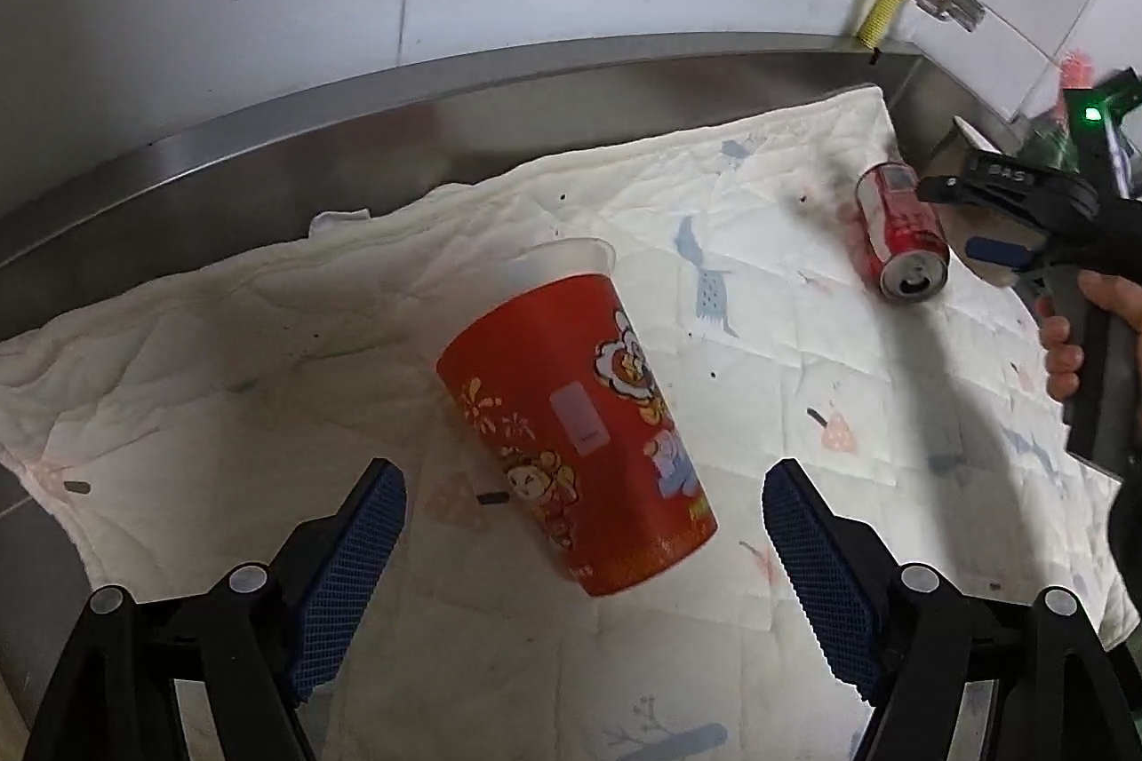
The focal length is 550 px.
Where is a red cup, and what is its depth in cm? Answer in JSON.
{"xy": [547, 370], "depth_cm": 17.8}
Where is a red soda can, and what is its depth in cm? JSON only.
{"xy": [907, 250], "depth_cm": 33.4}
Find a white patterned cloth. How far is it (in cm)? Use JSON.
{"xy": [527, 740], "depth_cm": 15.8}
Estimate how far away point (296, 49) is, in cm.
15.4
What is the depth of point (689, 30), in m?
0.284
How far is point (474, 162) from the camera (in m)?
0.223
